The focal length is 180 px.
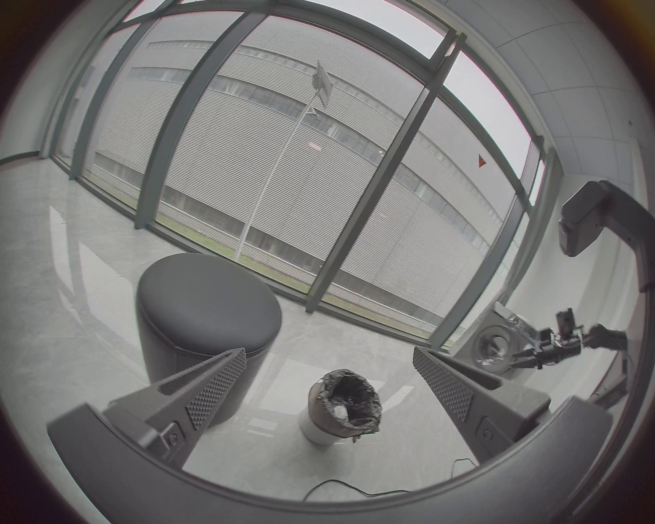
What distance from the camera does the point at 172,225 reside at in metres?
1.016

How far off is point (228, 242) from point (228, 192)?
0.331 m

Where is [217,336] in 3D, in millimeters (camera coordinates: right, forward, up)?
(-178, 244, -118)

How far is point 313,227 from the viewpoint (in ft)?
3.782

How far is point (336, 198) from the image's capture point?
110.1 centimetres

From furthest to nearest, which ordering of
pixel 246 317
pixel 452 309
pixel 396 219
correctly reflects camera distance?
pixel 452 309 > pixel 396 219 > pixel 246 317

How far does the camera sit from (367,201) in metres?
1.025

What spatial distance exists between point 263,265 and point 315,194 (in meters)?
0.605

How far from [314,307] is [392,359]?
695 millimetres

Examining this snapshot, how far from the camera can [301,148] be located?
0.963 meters

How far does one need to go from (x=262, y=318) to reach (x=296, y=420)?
504mm

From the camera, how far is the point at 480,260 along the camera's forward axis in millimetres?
1421

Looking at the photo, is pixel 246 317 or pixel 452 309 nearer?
pixel 246 317

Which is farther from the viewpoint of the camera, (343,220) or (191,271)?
(343,220)

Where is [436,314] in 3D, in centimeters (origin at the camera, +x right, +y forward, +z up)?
(108.7, 156.6, -51.7)

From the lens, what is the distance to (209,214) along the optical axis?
103.5cm

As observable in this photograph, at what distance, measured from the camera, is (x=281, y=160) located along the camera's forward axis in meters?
0.977

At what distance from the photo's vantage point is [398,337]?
1483 millimetres

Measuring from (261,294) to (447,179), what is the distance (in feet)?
4.853

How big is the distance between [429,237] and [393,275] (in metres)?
0.421

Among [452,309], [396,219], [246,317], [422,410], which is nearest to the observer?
[246,317]

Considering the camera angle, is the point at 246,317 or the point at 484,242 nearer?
the point at 246,317

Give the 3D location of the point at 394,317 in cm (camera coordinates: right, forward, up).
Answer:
(59.8, 149.8, -49.2)
